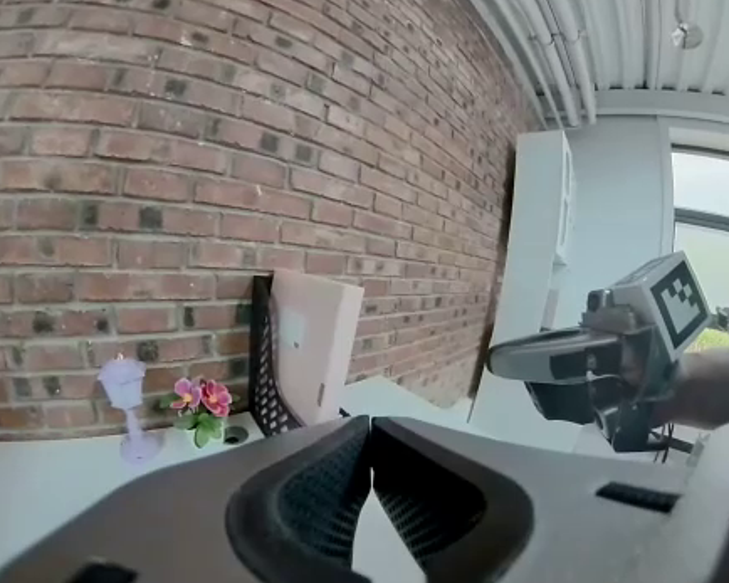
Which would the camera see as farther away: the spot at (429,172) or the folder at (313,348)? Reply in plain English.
The spot at (429,172), I'd say.

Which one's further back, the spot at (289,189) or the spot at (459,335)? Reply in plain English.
The spot at (459,335) is more distant.

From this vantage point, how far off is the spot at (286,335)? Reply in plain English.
I'd estimate 429 mm.

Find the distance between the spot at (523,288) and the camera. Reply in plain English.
Close to 1189 mm.

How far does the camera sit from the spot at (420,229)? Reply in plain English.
Its depth is about 817 mm.

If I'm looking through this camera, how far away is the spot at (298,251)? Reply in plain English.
545 mm or so.

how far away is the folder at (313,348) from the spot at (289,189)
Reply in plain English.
Around 341 mm, point to point.

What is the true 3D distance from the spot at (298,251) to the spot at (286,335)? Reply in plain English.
The distance is about 203 mm.

